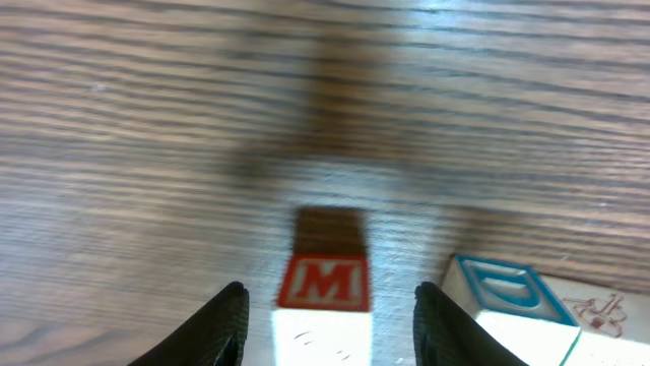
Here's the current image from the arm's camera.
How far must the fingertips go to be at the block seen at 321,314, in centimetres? roughly 0.5 cm
